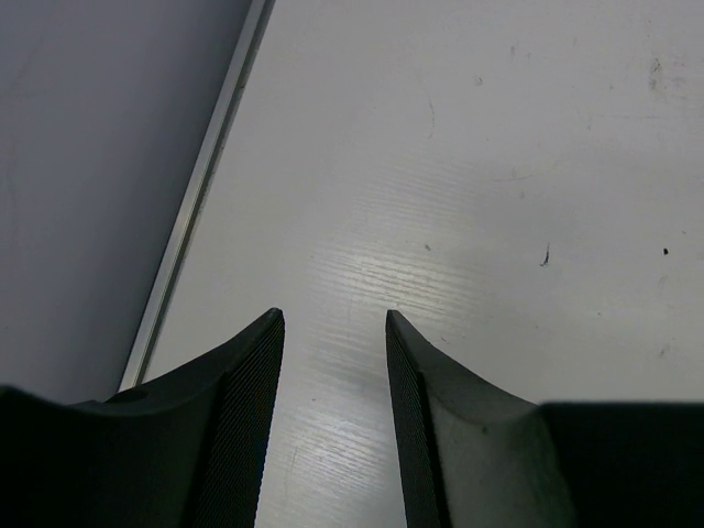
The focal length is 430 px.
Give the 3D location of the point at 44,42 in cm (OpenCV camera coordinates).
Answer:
(-14.4, -10.6, 20.1)

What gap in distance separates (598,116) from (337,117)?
0.164 m

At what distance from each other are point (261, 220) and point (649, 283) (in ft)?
0.771

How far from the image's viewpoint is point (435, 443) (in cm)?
6.8

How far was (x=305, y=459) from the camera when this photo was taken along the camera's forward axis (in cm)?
25.2

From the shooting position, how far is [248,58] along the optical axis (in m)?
0.310

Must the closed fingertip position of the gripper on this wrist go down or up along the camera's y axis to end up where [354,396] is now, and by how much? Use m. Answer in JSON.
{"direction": "down", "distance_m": 0.059}

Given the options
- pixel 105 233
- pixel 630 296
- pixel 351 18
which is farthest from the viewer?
pixel 351 18

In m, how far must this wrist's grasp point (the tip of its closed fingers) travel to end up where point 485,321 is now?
0.133

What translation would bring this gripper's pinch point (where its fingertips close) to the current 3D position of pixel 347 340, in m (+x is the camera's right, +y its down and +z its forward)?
(0.004, 0.027, 0.111)

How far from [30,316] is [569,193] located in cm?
31.3

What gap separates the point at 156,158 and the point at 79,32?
85mm

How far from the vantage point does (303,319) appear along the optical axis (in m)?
0.267

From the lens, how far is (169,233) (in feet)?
1.024

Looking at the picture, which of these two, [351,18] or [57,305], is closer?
[57,305]

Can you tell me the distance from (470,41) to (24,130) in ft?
0.859

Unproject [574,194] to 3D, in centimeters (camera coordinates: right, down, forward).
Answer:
(13.4, -4.4, 25.6)

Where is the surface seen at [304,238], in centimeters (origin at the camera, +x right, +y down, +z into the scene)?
(-3.0, -1.8, 27.6)

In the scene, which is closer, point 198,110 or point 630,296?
point 630,296

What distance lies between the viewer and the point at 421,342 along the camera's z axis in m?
0.112

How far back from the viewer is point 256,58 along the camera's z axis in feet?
1.001

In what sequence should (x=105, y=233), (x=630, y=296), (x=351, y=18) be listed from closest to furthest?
(x=630, y=296) → (x=105, y=233) → (x=351, y=18)

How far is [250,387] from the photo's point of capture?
0.100 meters

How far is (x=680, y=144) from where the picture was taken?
0.827 feet

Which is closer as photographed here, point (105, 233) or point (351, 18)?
point (105, 233)

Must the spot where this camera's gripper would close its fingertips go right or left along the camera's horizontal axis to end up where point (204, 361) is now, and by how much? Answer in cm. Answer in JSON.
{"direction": "left", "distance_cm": 2.7}
